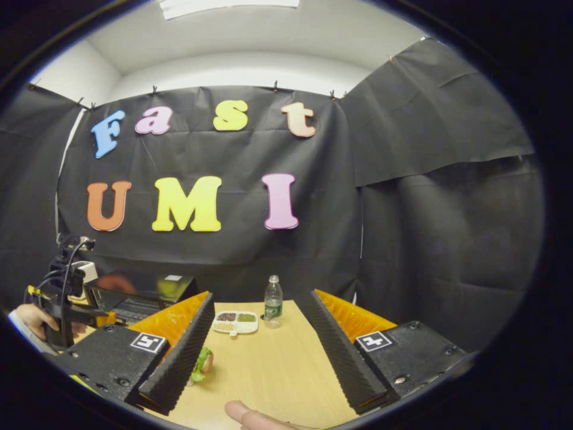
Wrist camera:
how far is it the bottle at 273,301 to the divided dish at 235,322
Answer in a sentence.
The bottle at 273,301 and the divided dish at 235,322 are 17.3 centimetres apart.
the depth at the divided dish at 235,322? Answer in a sentence.
The camera is separated from the divided dish at 235,322 by 56.5 centimetres.
What's the distance to the point at 183,79 from the camera position? Answer in a sentence.
By my estimate, the point at 183,79 is 91.4 centimetres from the camera.
So how far away from us is the point at 305,124 in this picture? Answer in a sentence.
Looking through the camera, the point at 305,124 is about 107.9 centimetres away.
In this picture, how far from the camera is the bottle at 273,301? Answer in a sentence.
The camera is separated from the bottle at 273,301 by 57.1 centimetres.
How far from the camera would you say the point at 101,254 is? Answer in a sentence.
The distance from the camera to the point at 101,254 is 61.6 centimetres.
Okay, the point at 163,157 versus the point at 235,106: which one's closer to the camera? Answer in a sentence.
Out of the point at 163,157 and the point at 235,106, closest to the camera is the point at 163,157.
Say the depth of the point at 291,355. Answer in a sentence.
In camera coordinates, the point at 291,355 has a depth of 40.6 centimetres.
